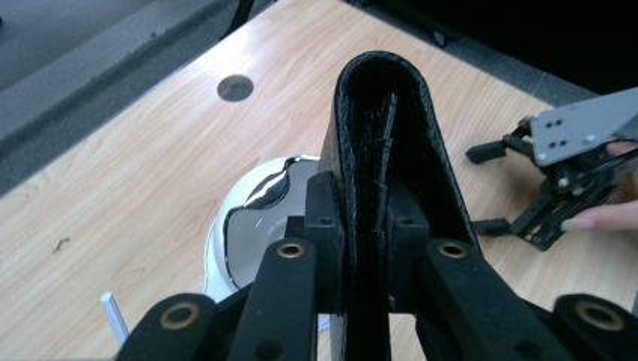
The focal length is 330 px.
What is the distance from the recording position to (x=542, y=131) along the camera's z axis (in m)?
0.28

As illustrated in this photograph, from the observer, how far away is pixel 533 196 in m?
0.38

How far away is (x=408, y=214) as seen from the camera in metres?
0.08

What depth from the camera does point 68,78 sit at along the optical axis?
4.177 ft

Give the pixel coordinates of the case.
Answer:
(384, 127)

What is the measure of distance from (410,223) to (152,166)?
37.9 centimetres

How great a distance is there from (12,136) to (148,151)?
1157 millimetres

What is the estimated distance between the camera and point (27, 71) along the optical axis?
1.28 m

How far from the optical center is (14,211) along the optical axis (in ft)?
1.17

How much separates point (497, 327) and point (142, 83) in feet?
4.88

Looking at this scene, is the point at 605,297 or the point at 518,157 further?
the point at 518,157

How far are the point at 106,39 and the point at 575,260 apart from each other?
1.72m

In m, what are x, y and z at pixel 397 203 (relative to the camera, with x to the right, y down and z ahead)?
(0.021, 0.006, 0.087)

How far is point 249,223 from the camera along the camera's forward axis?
0.24m

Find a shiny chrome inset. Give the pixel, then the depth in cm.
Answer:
[264,203], 24.1 cm

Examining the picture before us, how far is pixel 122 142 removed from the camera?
40.2 cm

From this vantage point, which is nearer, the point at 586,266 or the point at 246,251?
the point at 246,251

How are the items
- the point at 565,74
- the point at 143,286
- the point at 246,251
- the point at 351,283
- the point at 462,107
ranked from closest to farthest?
the point at 351,283
the point at 246,251
the point at 143,286
the point at 462,107
the point at 565,74

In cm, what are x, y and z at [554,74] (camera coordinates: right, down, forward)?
(90.1, -40.8, 124.1)
